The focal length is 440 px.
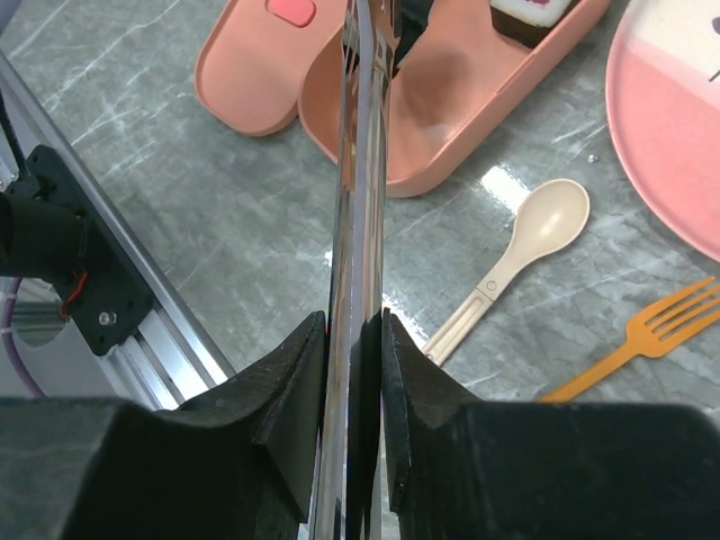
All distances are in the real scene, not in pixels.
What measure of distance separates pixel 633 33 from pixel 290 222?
22.8 cm

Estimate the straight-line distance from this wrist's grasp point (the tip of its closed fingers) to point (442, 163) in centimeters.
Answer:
12.6

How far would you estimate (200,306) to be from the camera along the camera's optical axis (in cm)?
32.9

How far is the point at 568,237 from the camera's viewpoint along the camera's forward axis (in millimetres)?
234

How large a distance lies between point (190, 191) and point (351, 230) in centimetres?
24.8

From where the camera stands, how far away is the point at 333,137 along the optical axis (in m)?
0.278

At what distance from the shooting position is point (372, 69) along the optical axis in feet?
0.526

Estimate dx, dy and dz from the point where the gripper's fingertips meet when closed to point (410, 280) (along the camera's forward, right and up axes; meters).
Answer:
(0.124, 0.031, 0.010)

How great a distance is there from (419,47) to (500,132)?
0.077m

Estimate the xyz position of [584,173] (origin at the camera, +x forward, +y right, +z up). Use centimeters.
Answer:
(24.3, 11.9, 5.2)

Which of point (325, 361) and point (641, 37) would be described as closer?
point (325, 361)

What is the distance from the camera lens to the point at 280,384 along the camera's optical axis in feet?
0.286

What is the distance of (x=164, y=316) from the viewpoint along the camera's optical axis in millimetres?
339

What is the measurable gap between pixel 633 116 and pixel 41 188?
45.0cm

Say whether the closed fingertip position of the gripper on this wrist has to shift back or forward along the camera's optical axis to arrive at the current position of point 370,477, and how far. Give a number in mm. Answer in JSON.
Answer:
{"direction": "back", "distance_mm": 34}

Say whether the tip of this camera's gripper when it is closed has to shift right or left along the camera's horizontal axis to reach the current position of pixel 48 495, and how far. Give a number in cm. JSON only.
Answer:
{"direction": "left", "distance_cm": 1.6}

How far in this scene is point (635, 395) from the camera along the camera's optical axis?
0.225 metres

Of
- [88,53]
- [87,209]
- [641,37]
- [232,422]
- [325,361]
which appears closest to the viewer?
[232,422]

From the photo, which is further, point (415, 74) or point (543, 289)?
point (415, 74)

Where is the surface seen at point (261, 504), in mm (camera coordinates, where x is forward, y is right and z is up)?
(69, -17, -37)

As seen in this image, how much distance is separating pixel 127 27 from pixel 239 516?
1.461ft

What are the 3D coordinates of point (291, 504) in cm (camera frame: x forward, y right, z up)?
(9.1, -1.6, -4.9)

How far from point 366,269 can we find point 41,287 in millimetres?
391

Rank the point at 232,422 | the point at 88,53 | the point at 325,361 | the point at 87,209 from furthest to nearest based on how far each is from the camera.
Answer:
the point at 88,53 → the point at 87,209 → the point at 325,361 → the point at 232,422

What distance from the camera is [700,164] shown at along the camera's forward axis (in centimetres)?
21.7

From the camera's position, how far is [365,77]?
0.513ft
